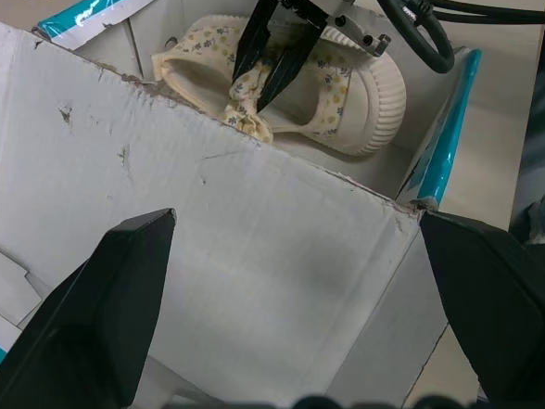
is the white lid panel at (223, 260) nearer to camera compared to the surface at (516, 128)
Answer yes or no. yes
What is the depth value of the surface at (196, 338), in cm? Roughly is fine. 16
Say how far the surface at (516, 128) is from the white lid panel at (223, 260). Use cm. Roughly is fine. 27
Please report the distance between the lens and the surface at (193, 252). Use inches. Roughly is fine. 6
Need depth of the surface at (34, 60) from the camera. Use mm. 167
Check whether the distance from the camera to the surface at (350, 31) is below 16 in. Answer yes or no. yes
